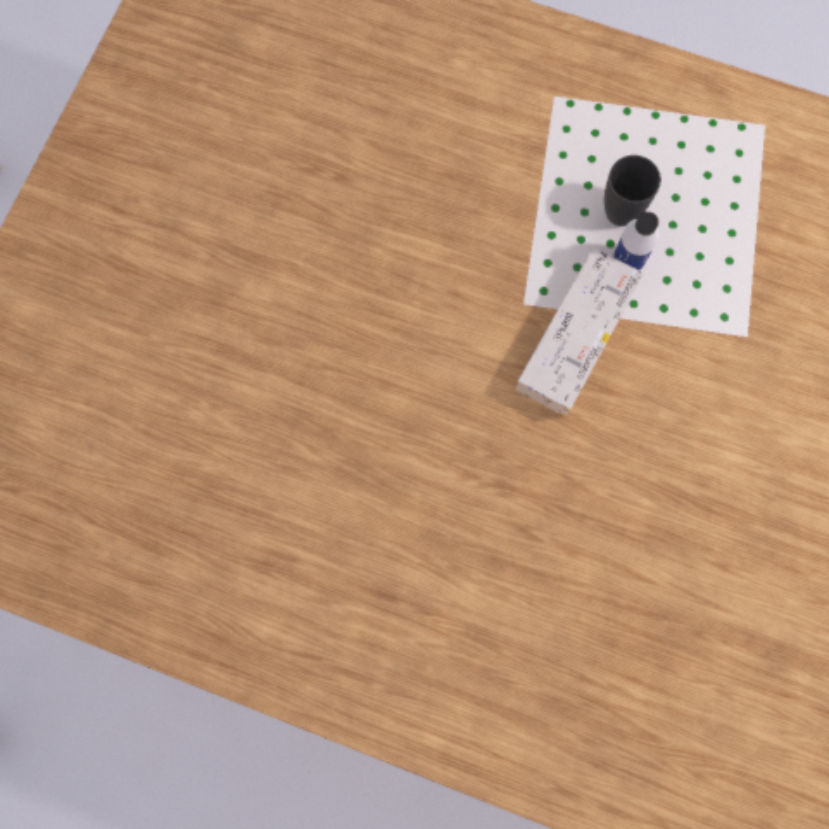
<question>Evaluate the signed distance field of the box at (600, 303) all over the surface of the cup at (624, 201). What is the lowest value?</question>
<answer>Approx. 0.065 m.</answer>
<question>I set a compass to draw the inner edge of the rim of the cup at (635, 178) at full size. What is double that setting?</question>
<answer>Approx. 0.070 m.</answer>
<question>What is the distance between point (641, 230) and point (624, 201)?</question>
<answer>Approx. 0.071 m.</answer>
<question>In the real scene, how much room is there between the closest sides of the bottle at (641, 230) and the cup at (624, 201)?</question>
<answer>Approx. 0.021 m.</answer>
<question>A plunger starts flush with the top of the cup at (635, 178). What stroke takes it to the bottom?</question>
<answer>Approx. 0.092 m.</answer>
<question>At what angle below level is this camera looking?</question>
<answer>Approx. 78 degrees.</answer>
